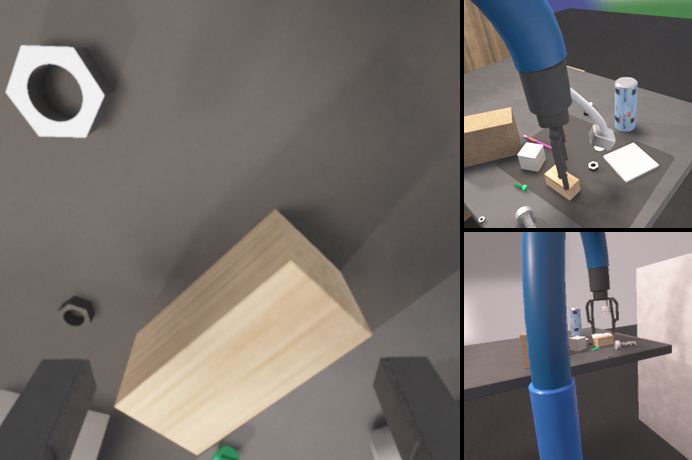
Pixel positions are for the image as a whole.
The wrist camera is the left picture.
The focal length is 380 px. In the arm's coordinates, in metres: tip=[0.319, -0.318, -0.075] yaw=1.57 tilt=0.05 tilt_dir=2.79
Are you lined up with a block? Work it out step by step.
Block: at (241, 338)
Going straight down, the gripper lands at: (233, 342)
Gap right in the picture ≈ 0.002 m
Gap up in the picture ≈ 0.001 m
Picture right, in the arm's axes = (cos(yaw), sin(yaw)) = (cos(1.57), sin(1.57)) = (0.001, 1.000)
Picture up, in the arm's axes = (-sin(yaw), cos(yaw)) = (-1.000, 0.001)
Move = gap right × picture right + gap up × picture up = 0.002 × (0.001, 1.000) + 0.001 × (-1.000, 0.001) = (-0.001, 0.002) m
New position = tip + move = (0.319, -0.318) + (-0.001, 0.002) = (0.318, -0.316) m
Length of the move = √((-0.001)² + 0.002²) = 0.002 m
Lined up (within 0.02 m)? 0.002 < 0.02, so yes
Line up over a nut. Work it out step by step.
Nut: at (73, 319)
Going straight down, the gripper lands at: (233, 342)
Gap right in the picture ≈ -0.053 m
Gap up in the picture ≈ -0.015 m (as if seen from straight overhead; perspective puts the point's pixel above the landing spot)
Picture right, in the arm's axes = (cos(yaw), sin(yaw)) = (cos(1.57), sin(1.57)) = (0.001, 1.000)
Picture up, in the arm's axes = (-sin(yaw), cos(yaw)) = (-1.000, 0.001)
Move = gap right × picture right + gap up × picture up = -0.053 × (0.001, 1.000) + (-0.015) × (-1.000, 0.001) = (0.015, -0.053) m
New position = tip + move = (0.319, -0.318) + (0.015, -0.053) = (0.334, -0.371) m
Length of the move = √(0.015² + (-0.053)²) = 0.055 m
Already lined up (within 0.02 m)? 0.055 ≥ 0.02, so no
